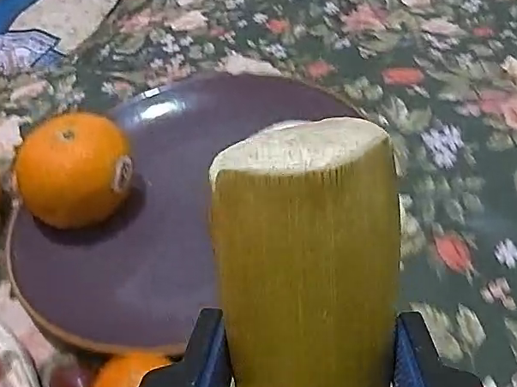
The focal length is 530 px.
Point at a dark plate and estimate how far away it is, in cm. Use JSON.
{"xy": [129, 282], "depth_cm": 23.0}
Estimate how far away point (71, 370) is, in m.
0.18
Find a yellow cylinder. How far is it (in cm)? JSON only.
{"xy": [304, 197], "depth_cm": 9.1}
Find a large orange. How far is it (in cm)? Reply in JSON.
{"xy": [71, 166], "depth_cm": 23.3}
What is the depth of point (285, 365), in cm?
10.2
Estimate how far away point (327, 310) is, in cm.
9.8
